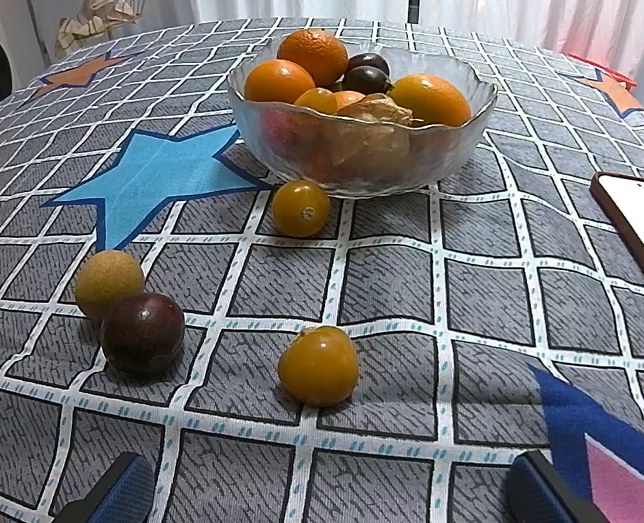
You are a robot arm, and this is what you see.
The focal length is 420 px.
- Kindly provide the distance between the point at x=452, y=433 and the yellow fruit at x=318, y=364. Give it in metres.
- Straight line: 0.044m.
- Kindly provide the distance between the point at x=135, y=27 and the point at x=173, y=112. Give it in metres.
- Straight line: 1.524m.
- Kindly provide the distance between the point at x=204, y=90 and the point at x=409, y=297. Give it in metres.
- Straight line: 0.251m.
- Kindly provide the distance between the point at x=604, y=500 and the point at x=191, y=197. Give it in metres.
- Straight line: 0.207m.
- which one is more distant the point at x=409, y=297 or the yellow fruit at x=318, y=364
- The point at x=409, y=297 sits farther back.
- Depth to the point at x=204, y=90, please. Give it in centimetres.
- 30.5cm.
